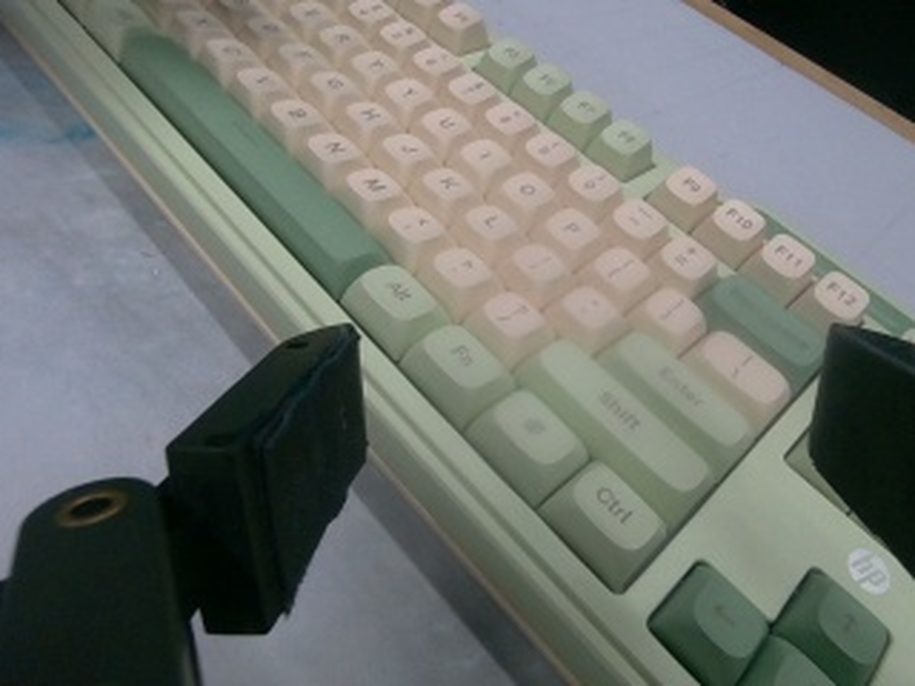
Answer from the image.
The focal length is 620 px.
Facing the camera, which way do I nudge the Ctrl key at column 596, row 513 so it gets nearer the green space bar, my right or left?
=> right
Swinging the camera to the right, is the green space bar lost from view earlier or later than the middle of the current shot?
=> earlier
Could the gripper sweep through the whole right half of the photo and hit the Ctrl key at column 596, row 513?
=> yes
